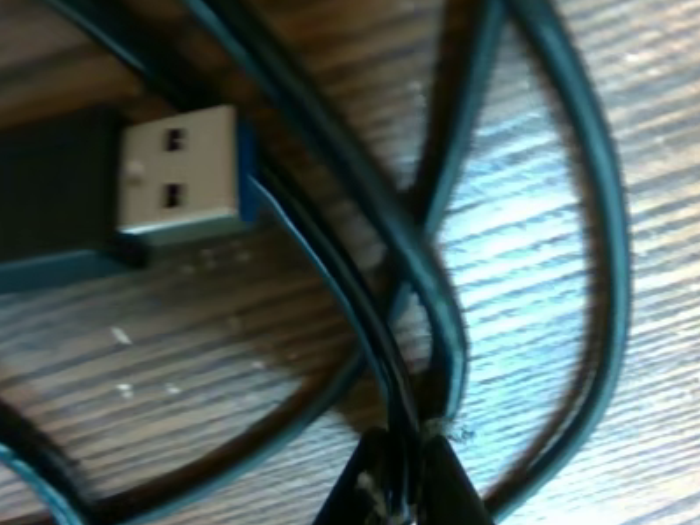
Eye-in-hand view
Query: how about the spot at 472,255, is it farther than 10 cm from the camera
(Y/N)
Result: N
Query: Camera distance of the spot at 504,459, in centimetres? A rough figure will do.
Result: 11 cm
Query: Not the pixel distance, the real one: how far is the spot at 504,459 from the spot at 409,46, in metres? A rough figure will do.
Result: 0.08 m
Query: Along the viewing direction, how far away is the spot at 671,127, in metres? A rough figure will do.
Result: 0.07 m
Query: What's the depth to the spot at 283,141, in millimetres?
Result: 70 mm
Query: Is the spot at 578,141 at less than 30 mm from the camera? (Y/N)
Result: N
